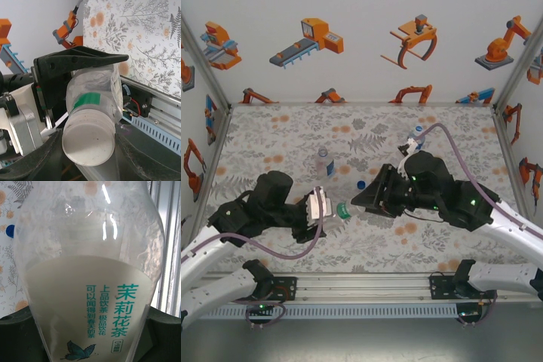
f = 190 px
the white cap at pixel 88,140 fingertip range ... 15 mm
